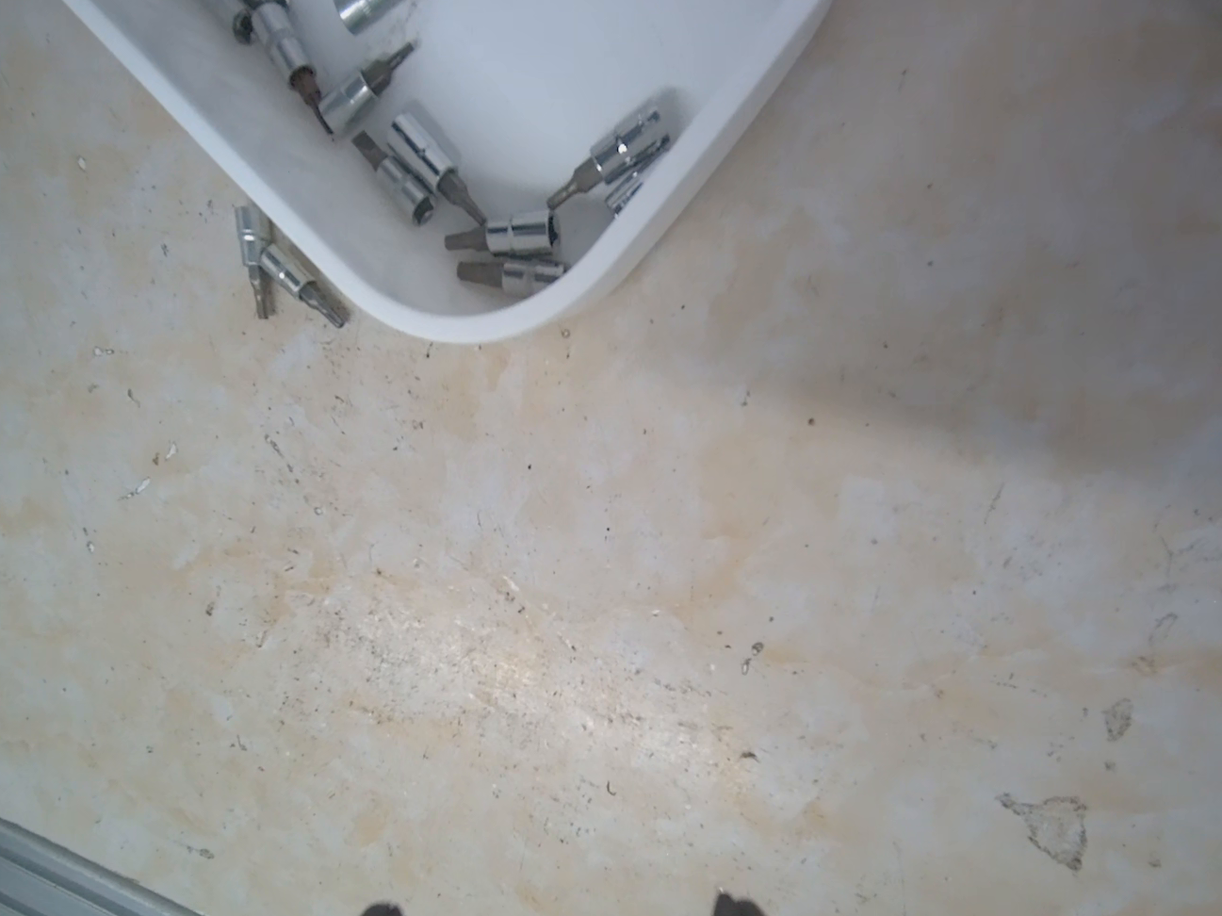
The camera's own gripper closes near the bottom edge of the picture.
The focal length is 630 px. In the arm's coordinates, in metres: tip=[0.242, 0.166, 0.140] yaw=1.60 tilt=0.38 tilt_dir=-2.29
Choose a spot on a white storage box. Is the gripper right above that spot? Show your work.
White storage box: at (551, 36)
Spot straight below the gripper: (671, 628)
Gap right in the picture: about -0.043 m
Gap up in the picture: about 0.169 m
Picture right, in the arm's axes = (cos(yaw), sin(yaw)) = (cos(1.60), sin(1.60)) = (-0.029, 1.000)
Picture up, in the arm's axes = (-sin(yaw), cos(yaw)) = (-1.000, -0.029)
Move = gap right * picture right + gap up * picture up = -0.043 * (-0.029, 1.000) + 0.169 * (-1.000, -0.029) = (-0.168, -0.048) m
Goal = tip + move = (0.242, 0.166) + (-0.168, -0.048) = (0.074, 0.118) m
Length of the move = sqrt((-0.168)^2 + (-0.048)^2) = 0.175 m
Lined up (within 0.02 m)? 0.175 >= 0.02, so no
